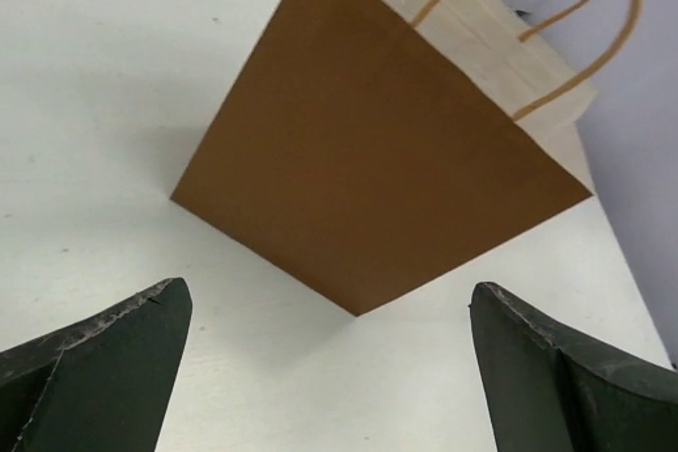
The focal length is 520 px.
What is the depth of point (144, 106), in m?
0.480
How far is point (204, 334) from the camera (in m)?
0.424
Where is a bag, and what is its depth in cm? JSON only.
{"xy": [360, 156], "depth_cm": 34.4}
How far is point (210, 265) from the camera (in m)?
0.451
